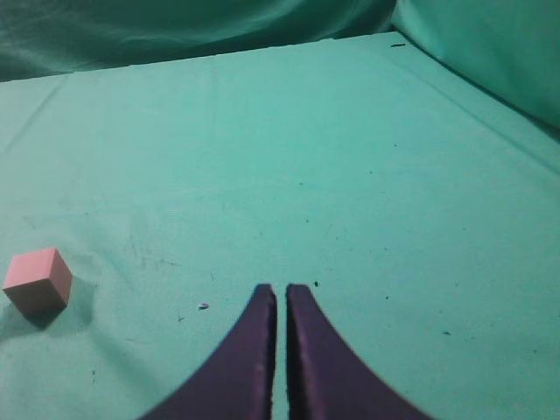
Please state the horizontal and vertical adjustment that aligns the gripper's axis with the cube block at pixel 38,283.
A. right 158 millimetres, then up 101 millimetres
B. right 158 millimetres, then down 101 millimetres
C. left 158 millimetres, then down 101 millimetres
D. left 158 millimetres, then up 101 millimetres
C. left 158 millimetres, then down 101 millimetres
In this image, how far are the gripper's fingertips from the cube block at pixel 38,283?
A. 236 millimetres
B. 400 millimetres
A. 236 millimetres
